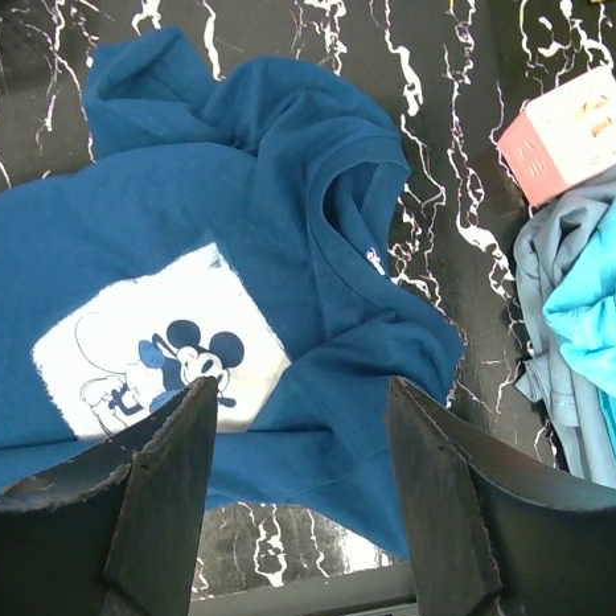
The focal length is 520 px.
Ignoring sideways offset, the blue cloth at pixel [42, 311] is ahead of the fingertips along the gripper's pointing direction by 0.178 metres.
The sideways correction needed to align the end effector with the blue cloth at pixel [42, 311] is 0.196 metres to the left.
